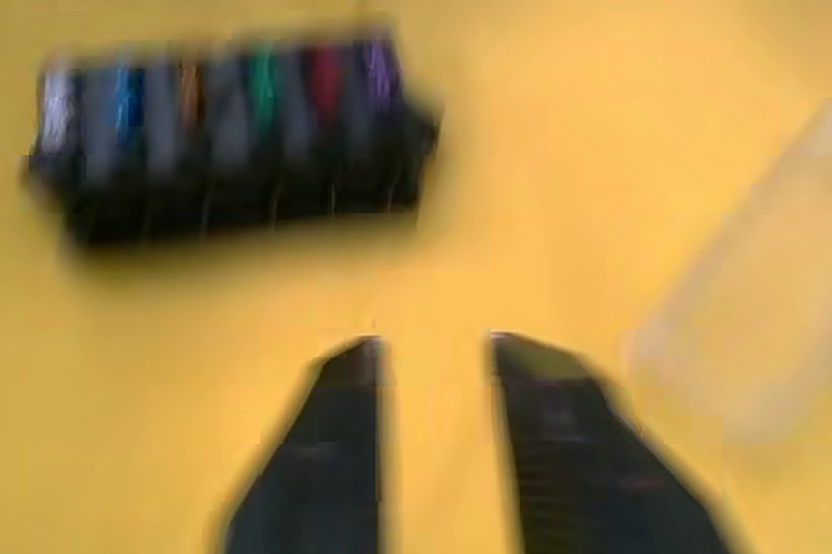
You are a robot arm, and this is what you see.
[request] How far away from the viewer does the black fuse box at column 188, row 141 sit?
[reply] 18.8cm
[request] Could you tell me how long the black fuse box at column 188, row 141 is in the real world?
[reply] 10.9cm
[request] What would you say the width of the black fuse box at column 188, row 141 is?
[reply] 5.0cm
